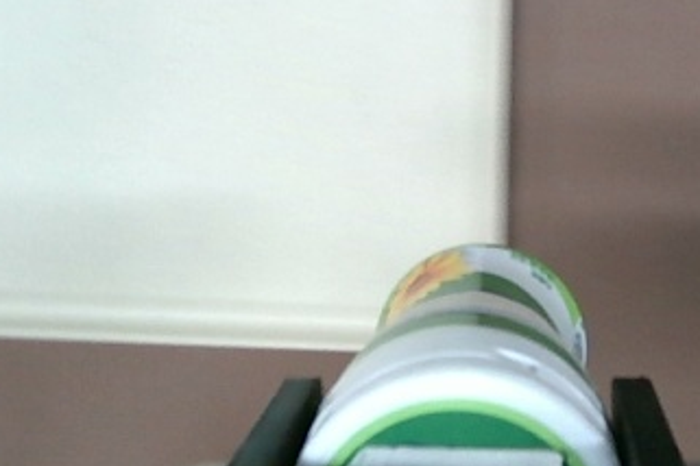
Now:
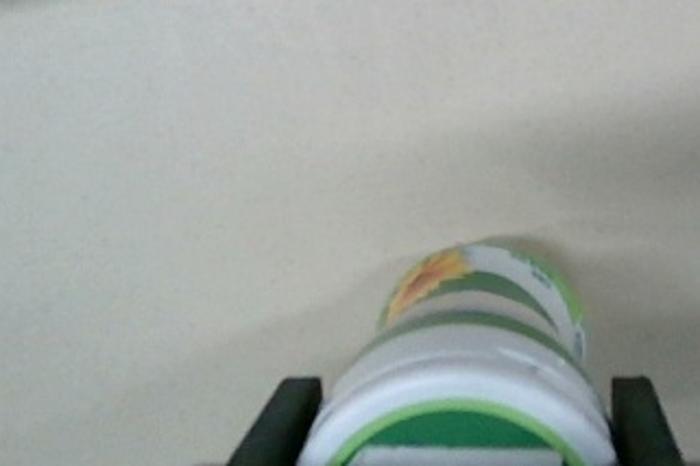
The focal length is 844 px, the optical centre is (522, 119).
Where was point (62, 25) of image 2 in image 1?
out of view
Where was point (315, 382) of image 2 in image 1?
on the gripper
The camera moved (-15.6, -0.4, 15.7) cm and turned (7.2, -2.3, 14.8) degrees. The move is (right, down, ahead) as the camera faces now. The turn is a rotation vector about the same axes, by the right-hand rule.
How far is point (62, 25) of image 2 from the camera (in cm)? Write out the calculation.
In image 1: out of view, so can't triangulate
Depth ≈ 22.1 cm
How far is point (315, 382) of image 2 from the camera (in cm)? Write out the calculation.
In image 1: it moves with the camera, so can't triangulate
Depth ≈ 14.2 cm
